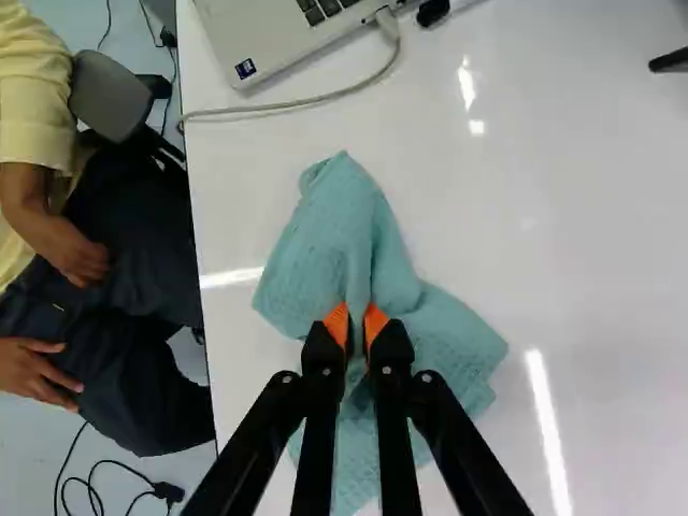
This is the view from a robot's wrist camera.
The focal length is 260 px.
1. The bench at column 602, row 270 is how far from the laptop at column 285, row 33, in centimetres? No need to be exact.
35 cm
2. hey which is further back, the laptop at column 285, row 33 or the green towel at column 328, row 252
The laptop
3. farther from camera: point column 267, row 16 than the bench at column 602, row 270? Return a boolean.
True
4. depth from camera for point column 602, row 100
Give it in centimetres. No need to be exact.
21 cm
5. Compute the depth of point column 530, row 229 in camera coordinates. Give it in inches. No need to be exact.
8 in
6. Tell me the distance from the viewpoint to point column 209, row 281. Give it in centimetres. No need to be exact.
23 cm
